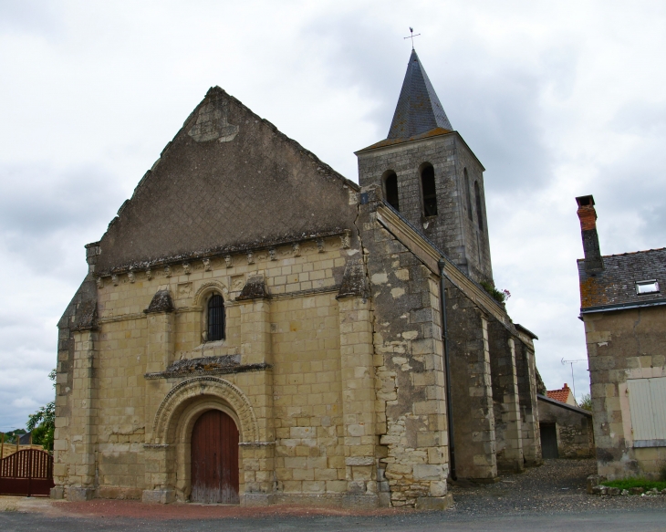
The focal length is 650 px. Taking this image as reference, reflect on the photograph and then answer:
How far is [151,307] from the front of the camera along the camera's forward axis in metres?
14.8

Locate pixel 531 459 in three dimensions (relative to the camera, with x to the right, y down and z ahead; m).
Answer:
(5.92, 5.77, 19.53)

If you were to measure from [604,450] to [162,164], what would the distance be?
38.9 feet

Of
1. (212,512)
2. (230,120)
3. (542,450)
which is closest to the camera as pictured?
(212,512)

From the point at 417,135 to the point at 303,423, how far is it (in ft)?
54.4

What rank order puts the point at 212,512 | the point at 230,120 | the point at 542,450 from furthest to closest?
the point at 542,450, the point at 230,120, the point at 212,512

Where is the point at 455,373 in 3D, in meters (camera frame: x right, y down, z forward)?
(2.96, 2.60, 15.80)

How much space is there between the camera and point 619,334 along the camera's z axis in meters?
13.5

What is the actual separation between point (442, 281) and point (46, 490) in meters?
11.0

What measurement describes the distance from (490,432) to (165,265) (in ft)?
27.4

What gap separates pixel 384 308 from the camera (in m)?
12.9

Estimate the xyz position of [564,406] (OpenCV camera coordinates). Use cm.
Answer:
(843, 512, 2384)

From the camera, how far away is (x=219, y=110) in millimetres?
15648

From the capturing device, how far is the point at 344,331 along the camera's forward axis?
1284 cm

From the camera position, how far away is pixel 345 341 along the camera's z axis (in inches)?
504

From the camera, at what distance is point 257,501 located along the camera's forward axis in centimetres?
1280

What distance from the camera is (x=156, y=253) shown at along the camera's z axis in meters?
15.5

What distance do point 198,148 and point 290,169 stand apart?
9.20 ft

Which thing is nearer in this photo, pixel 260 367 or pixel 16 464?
pixel 260 367

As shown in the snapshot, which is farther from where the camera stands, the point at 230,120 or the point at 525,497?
the point at 230,120

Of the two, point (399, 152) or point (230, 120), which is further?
point (399, 152)

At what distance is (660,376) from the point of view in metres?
13.0

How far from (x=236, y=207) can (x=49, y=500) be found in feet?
26.8
